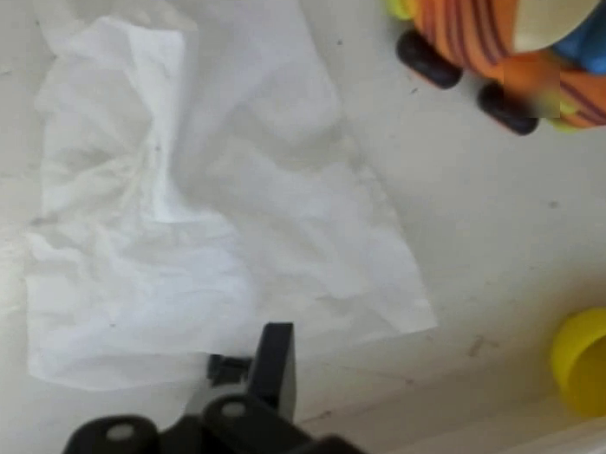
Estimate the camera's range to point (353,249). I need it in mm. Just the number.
310
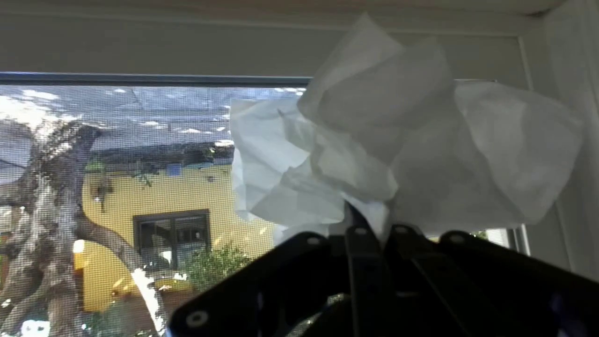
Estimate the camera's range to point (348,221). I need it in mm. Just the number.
151
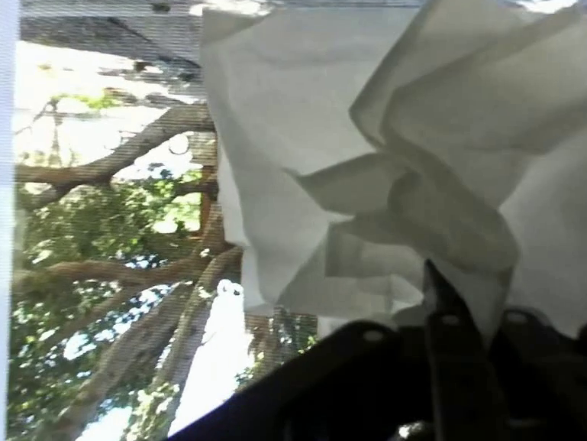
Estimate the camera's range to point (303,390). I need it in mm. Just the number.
101
